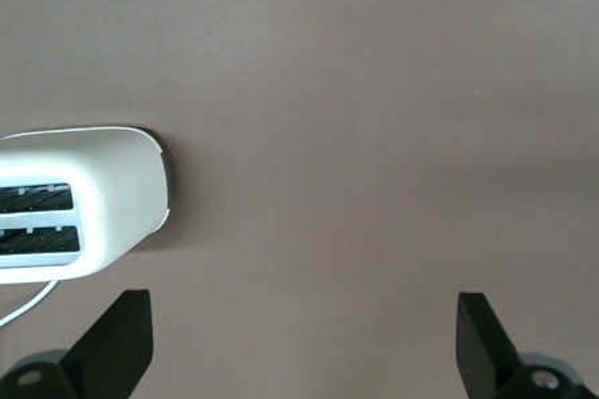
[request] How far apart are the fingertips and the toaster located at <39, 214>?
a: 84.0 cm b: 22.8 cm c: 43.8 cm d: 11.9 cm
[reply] c: 43.8 cm
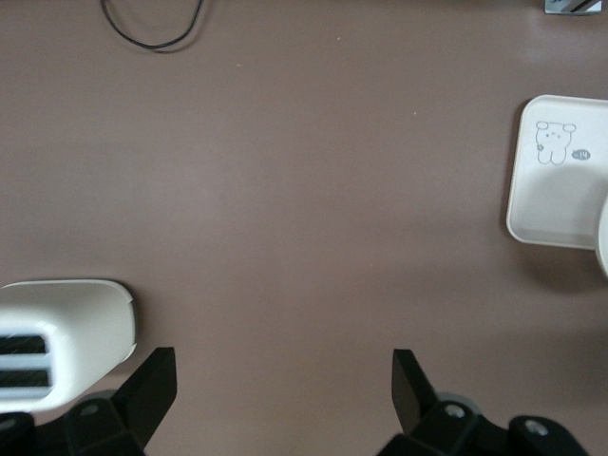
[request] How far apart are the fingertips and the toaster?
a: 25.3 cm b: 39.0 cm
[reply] b: 39.0 cm
